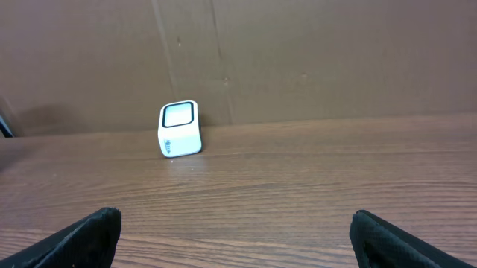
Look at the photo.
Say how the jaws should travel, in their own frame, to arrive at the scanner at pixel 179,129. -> 123 mm to the left / 135 mm down / 399 mm forward
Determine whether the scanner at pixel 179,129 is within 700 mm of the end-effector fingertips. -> yes
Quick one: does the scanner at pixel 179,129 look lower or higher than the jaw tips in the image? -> higher
